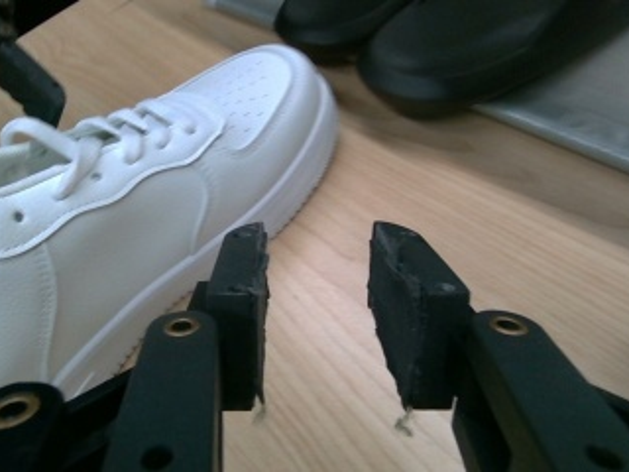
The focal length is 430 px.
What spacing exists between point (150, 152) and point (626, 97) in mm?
246

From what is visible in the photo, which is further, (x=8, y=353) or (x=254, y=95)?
(x=254, y=95)

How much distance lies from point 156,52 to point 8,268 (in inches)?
11.50

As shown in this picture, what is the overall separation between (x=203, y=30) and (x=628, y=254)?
0.351m

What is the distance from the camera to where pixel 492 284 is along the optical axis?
0.198 metres

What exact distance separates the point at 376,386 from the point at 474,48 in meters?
0.179

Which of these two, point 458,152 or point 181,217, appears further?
point 458,152

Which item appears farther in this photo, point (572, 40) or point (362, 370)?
point (572, 40)

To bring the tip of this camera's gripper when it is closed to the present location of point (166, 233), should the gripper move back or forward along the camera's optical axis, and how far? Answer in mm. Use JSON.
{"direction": "forward", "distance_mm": 65}

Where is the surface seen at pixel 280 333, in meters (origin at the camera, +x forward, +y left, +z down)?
(0.201, 0.017, 0.046)

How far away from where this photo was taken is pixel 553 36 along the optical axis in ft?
0.750

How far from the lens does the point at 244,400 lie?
78 millimetres

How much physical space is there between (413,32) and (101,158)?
0.186m

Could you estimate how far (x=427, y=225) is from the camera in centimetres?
22.0

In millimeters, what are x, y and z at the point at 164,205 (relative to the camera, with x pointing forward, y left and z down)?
(173, 63, -13)

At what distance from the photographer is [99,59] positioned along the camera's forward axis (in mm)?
380

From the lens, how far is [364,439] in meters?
0.171

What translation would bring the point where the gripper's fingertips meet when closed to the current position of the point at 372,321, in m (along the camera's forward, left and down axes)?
(0.084, -0.025, 0.031)

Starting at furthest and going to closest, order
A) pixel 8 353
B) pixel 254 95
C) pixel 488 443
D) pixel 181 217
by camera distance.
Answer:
pixel 254 95 > pixel 181 217 > pixel 8 353 > pixel 488 443

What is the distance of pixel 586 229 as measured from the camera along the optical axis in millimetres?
205

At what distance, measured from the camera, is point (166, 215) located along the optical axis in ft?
0.575

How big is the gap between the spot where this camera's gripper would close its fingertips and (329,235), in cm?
11.6

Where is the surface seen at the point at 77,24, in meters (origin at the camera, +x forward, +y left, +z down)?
(0.430, 0.250, -0.223)

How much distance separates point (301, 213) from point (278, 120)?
5.5cm

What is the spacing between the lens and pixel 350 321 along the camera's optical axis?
0.652ft

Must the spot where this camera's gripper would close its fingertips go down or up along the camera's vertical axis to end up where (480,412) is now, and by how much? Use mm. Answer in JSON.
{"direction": "down", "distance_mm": 21}

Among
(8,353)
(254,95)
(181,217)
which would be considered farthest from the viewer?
(254,95)
